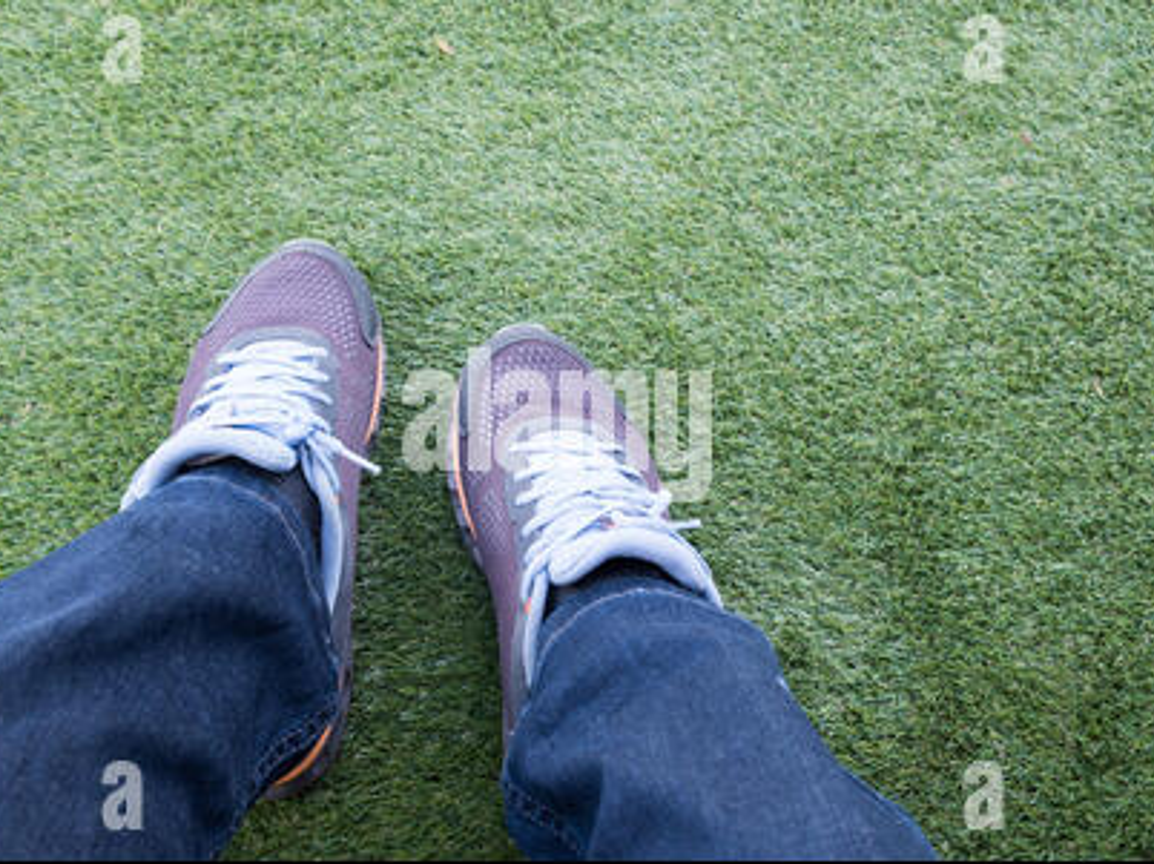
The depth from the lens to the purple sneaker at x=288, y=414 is five hundred forty-seven millimetres.
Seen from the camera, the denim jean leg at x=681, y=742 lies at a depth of four hundred millimetres.
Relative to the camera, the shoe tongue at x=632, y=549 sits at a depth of four hundred seventy-nine millimetres.
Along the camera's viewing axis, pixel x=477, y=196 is six hundred thirty-six millimetres out.
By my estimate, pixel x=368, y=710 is five hundred seventy-six millimetres from the camera.
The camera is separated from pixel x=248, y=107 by six hundred thirty-six millimetres.
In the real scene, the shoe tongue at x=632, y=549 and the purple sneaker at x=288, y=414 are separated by one hundred ninety-eight millimetres, point to point.
